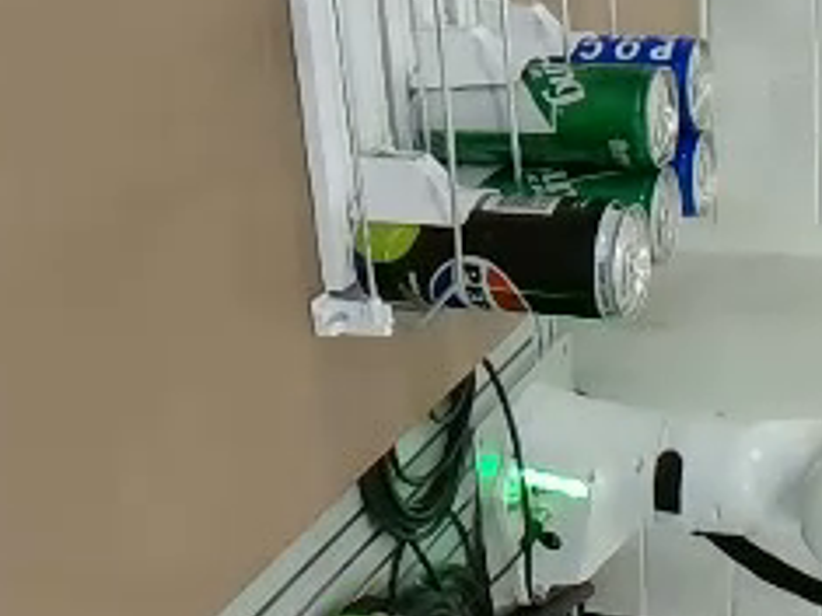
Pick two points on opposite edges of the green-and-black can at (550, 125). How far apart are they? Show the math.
Physical size ≈ 5.3 cm
Opposite edges: (550, 61), (550, 166)
Size in the image = 166 − 61 = 105 px
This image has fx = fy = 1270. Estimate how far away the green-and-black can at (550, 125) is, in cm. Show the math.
Distance from the camera = focal length × physical size / size in the image = 1270 × 5.3 / 105 = 64.1 cm
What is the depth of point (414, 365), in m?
0.70
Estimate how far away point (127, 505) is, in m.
0.47
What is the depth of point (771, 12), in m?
2.10
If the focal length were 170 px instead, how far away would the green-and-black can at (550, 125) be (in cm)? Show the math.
Distance from the camera = focal length × physical size / size in the image = 170 × 5.3 / 105 = 8.6 cm
